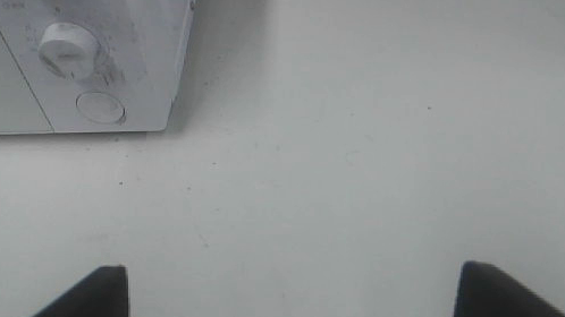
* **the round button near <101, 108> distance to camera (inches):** 17
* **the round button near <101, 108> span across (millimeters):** 35
